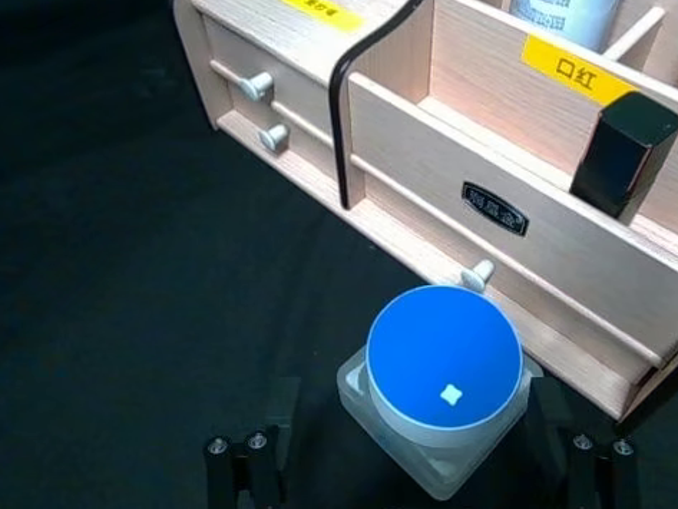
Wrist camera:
- Hey, how wide's the blue lid, in centimetres? Just the number.
= 5.2
